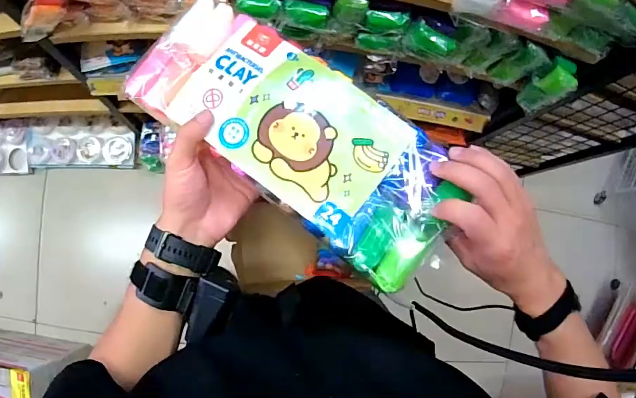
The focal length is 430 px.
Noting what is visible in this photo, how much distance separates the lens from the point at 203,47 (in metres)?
0.368

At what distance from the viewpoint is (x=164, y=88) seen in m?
0.367

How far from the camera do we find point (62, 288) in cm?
134.0

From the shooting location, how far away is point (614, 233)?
1.984 meters

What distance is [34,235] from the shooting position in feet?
4.472

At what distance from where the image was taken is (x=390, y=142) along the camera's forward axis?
13.75 inches

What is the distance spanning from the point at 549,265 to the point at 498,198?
0.313 feet

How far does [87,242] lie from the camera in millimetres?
1371

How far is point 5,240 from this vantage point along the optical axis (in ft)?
4.366

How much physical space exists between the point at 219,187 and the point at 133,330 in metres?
0.156

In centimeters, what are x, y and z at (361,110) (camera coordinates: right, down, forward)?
(3.8, -7.4, 35.5)

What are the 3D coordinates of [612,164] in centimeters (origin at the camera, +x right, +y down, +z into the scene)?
(161.1, -24.8, 193.5)

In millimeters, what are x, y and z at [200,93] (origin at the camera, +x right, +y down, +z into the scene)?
(-100, -94, 361)

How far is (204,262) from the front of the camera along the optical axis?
1.242 feet
